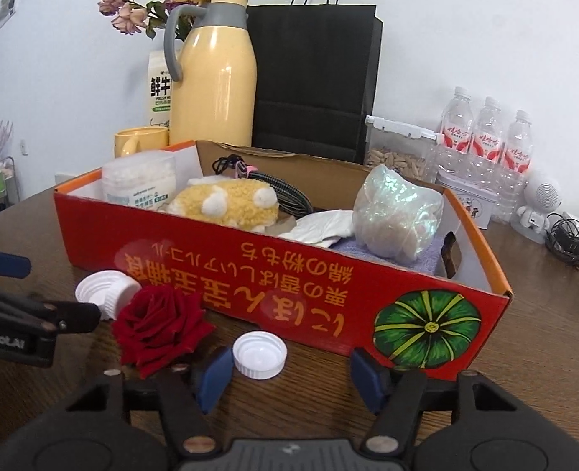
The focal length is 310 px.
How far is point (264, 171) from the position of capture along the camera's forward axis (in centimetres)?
38.4

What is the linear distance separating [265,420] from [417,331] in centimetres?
9.2

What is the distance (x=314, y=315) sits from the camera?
0.17m

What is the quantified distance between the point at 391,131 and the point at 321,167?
16.5 cm

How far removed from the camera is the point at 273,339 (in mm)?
170

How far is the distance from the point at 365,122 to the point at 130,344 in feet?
1.57

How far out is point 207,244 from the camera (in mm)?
167

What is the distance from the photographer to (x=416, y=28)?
46.9cm

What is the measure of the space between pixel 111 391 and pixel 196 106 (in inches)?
17.19

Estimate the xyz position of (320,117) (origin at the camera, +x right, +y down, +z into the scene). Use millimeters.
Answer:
(52, -203, 505)

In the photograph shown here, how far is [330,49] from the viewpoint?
1.489 feet

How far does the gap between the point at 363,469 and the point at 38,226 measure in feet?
1.37

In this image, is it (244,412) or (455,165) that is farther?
(455,165)

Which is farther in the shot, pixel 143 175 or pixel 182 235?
pixel 143 175

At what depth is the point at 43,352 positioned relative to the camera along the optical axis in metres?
0.09

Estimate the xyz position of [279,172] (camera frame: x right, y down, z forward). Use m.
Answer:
(-0.013, -0.078, 0.379)

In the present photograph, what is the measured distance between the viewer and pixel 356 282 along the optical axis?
0.492 ft

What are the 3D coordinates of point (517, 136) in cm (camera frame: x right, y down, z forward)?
(41.2, -19.9, 43.8)

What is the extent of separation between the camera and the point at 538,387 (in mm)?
153

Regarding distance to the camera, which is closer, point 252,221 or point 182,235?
point 182,235

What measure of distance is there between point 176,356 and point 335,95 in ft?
1.53

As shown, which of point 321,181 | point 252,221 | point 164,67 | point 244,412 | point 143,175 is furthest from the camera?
point 164,67

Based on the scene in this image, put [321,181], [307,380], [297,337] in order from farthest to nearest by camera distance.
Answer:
[321,181] → [297,337] → [307,380]
